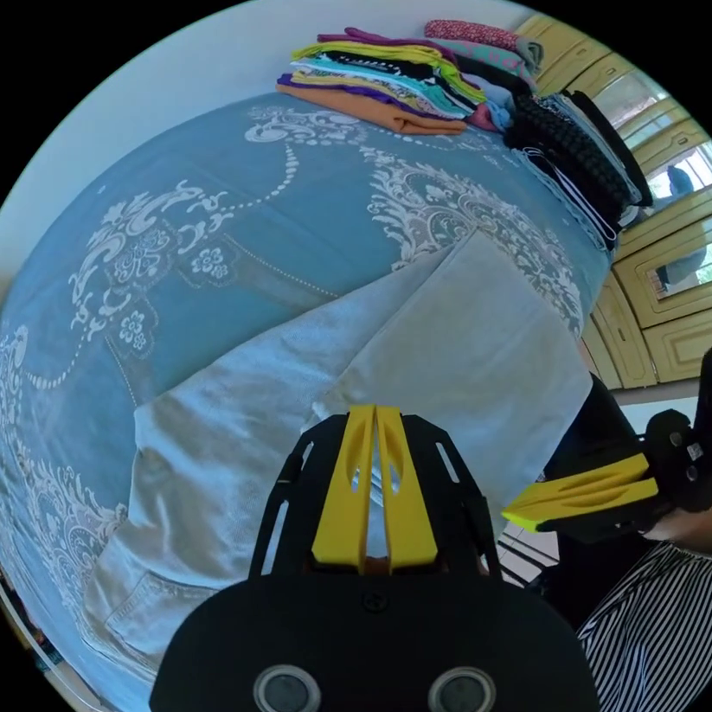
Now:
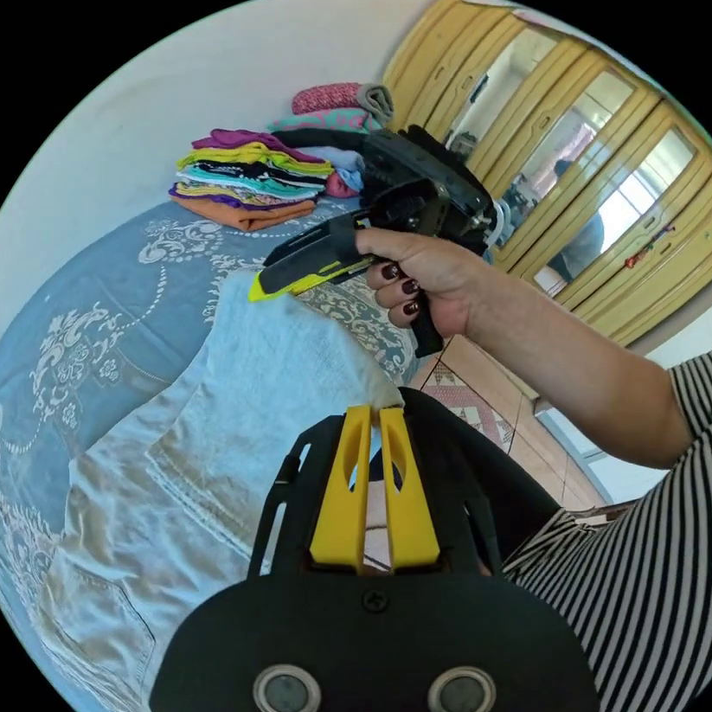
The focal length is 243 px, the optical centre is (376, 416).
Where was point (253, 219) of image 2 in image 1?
[407, 121]
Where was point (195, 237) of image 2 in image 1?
[327, 125]
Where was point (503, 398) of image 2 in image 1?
hidden
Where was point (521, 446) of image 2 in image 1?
hidden
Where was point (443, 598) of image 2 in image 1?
on the gripper
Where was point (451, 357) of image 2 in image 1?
hidden
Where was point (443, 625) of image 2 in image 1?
on the gripper
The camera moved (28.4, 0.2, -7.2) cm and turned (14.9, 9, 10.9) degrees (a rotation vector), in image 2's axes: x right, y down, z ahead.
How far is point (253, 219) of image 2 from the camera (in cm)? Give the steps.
In image 1: (407, 121)
Lens distortion: too large to triangulate
Depth by eye: about 58.0 cm
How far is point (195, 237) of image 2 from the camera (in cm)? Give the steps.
In image 1: (327, 125)
Lens distortion: too large to triangulate
Depth by eye: about 53.2 cm
